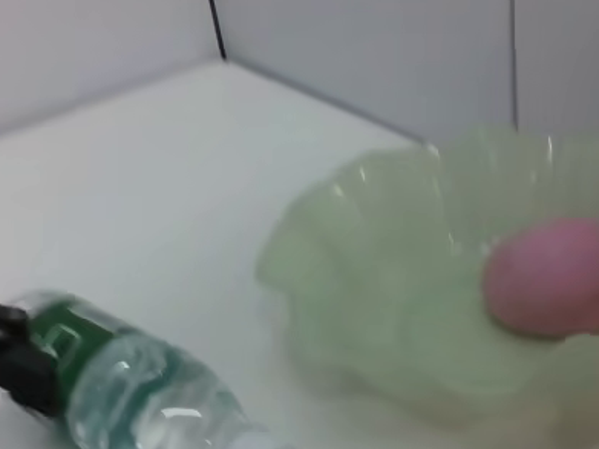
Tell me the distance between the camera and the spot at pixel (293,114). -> 29.4in
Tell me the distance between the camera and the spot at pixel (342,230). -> 19.6in
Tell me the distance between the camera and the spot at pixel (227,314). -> 20.3in
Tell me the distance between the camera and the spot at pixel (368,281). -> 19.4in
